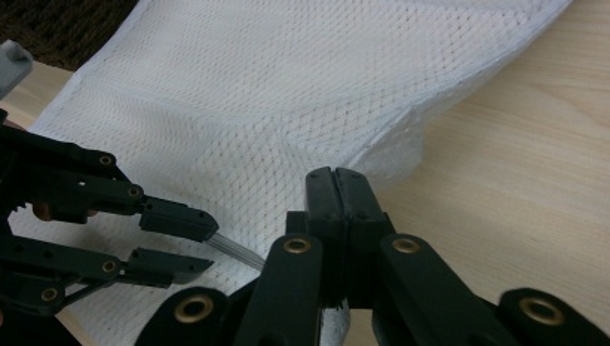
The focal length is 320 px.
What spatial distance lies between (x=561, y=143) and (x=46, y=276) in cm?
25.1

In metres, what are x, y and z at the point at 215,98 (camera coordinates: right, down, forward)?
(-0.070, -0.059, 0.254)

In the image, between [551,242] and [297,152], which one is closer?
[551,242]

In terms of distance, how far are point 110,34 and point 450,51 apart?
0.335 metres

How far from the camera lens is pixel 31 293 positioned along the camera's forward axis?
0.130 meters

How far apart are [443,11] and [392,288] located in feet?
0.725

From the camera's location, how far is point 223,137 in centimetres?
22.7

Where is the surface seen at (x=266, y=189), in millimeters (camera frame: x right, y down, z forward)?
(-24, 10, 204)

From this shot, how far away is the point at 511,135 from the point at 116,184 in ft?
0.694

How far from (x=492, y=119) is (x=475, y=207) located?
0.053 m

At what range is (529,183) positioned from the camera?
0.163m

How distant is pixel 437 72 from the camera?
8.01 inches

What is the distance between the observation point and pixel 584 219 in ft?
0.494

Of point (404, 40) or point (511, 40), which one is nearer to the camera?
point (511, 40)

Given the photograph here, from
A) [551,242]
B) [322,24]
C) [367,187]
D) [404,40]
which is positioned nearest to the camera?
[367,187]

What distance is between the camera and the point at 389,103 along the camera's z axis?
0.659ft

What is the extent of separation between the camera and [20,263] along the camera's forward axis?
129mm

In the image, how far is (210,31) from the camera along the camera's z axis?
291mm

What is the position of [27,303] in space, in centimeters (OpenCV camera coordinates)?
(-11.1, 5.3, 12.9)

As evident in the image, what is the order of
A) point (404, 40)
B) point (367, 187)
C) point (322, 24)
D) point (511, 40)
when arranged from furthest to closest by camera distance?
point (322, 24)
point (404, 40)
point (511, 40)
point (367, 187)

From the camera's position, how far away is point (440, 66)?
205mm

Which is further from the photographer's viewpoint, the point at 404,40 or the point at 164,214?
the point at 404,40

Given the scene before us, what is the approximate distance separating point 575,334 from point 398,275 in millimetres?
27
